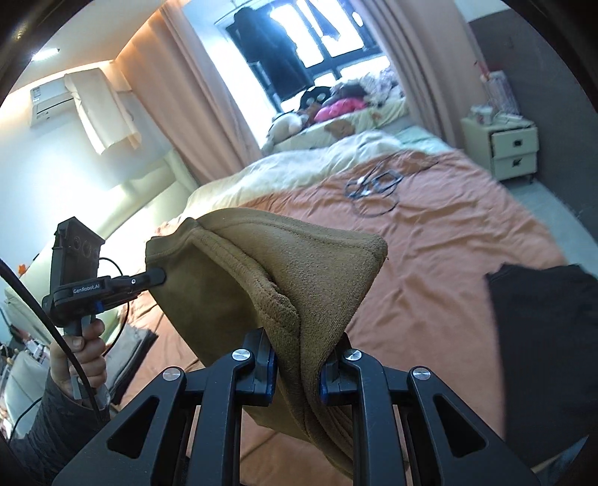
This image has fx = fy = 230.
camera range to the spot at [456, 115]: 108.4 centimeters
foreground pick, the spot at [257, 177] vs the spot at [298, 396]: The spot at [298, 396]
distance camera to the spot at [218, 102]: 134.4 centimeters
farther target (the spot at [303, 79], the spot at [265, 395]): The spot at [303, 79]
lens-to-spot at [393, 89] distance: 135.3 centimeters
